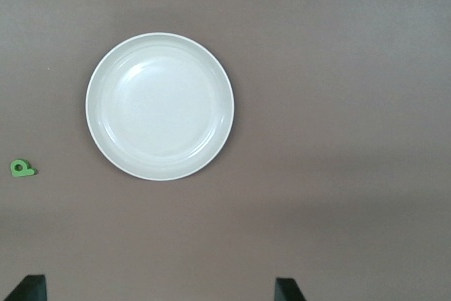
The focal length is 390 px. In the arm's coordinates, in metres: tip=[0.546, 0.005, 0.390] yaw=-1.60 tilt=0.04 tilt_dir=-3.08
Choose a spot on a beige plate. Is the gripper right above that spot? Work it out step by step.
Beige plate: at (160, 104)
Spot straight below the gripper: (178, 144)
Gap right in the image ~ -0.024 m
Gap up in the image ~ 0.056 m
Image right, in the arm's axes = (cos(yaw), sin(yaw)) = (cos(-1.60), sin(-1.60)) = (-0.029, -1.000)
Image up, in the arm's axes = (-sin(yaw), cos(yaw)) = (1.000, -0.029)
Move = gap right * image right + gap up * image up = -0.024 * (-0.029, -1.000) + 0.056 * (1.000, -0.029) = (0.057, 0.022) m
Goal = tip + move = (0.546, 0.005) + (0.057, 0.022) = (0.603, 0.027) m
Distance to move = sqrt(0.057**2 + 0.022**2) = 0.061 m
Lined up (within 0.02 m)? 0.061 >= 0.02, so no
